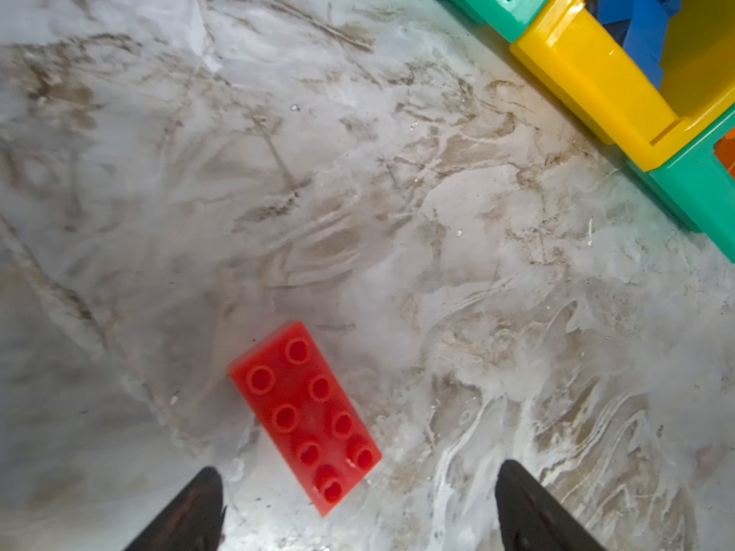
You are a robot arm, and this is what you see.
The red lego at (282, 375) is approximately 3.0 cm in width.
The real-world distance between the red lego at (282, 375) and the yellow bin at (720, 54) is approximately 29.3 cm.
The span of the red lego at (282, 375) along its longest direction is 6.3 cm.
